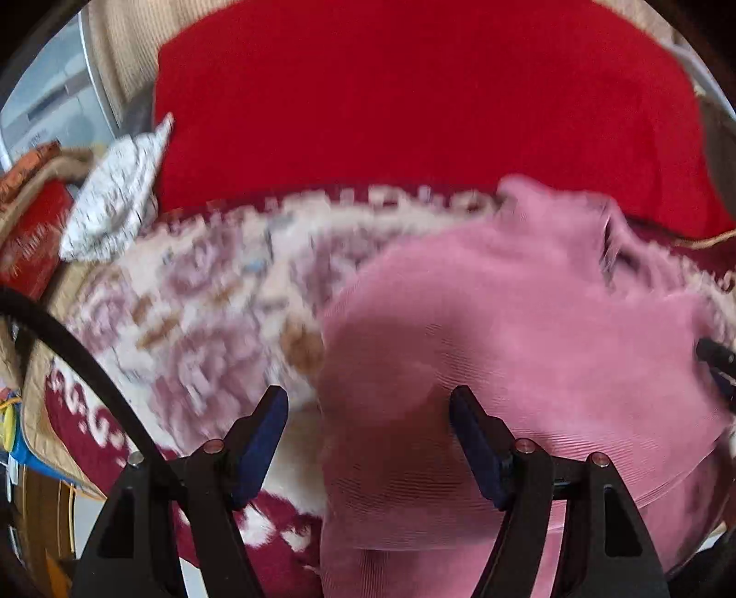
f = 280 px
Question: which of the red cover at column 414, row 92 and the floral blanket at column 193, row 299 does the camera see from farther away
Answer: the red cover

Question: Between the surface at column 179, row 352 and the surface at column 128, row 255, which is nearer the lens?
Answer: the surface at column 179, row 352

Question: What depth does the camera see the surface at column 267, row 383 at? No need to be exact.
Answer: 8 inches

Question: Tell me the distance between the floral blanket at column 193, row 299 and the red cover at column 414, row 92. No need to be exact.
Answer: 16 inches

